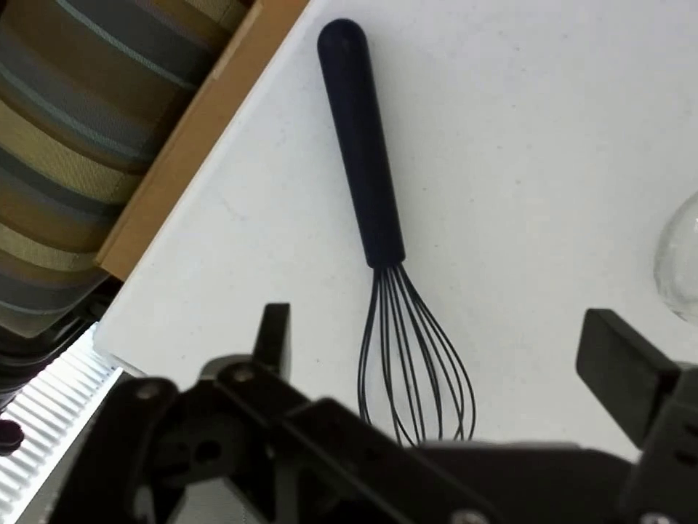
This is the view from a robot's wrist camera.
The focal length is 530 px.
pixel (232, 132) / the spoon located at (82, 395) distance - no spoon visible
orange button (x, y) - not in the image
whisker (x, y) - (362, 145)
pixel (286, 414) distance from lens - 0.094m
